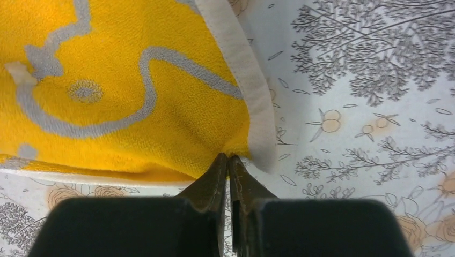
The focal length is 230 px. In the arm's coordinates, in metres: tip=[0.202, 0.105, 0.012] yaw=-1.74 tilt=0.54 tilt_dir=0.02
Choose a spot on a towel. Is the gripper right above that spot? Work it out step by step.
Towel: pixel (134, 95)
Going straight down, the gripper lands at: (230, 150)
Error right in the image: about -0.062 m
Error up in the image: about 0.038 m
Image right, in the arm's axes = (cos(yaw), sin(yaw)) = (cos(-1.74), sin(-1.74)) = (-0.168, -0.986)
Image up, in the arm's axes = (-sin(yaw), cos(yaw)) = (0.986, -0.168)
Move = error right * image right + error up * image up = -0.062 * (-0.168, -0.986) + 0.038 * (0.986, -0.168) = (0.048, 0.055) m
Goal = tip + move = (0.202, 0.105) + (0.048, 0.055) = (0.250, 0.160) m
Distance to move = sqrt(0.048^2 + 0.055^2) = 0.073 m
Lined up (within 0.02 m)? 0.073 >= 0.02, so no
